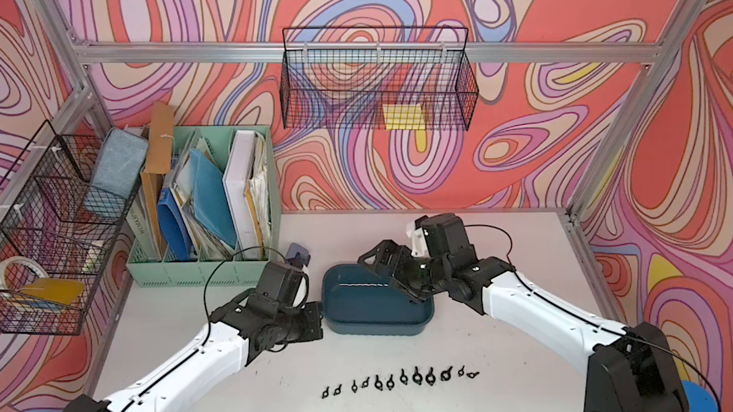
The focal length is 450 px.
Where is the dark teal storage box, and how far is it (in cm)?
(354, 302), 104.3 cm
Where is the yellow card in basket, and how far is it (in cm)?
(64, 291), 68.9 cm
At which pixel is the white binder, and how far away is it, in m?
(246, 170), 0.943 m
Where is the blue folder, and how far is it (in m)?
(212, 211), 0.976 m
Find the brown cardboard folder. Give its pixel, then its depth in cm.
(159, 162), 85.7 cm
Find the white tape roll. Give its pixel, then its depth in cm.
(16, 260), 71.5 cm
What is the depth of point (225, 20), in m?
0.885
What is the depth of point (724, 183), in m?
0.776
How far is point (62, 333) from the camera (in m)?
0.697
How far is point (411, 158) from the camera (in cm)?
114.5
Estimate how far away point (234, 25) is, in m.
0.895
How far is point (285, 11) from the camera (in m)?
0.876
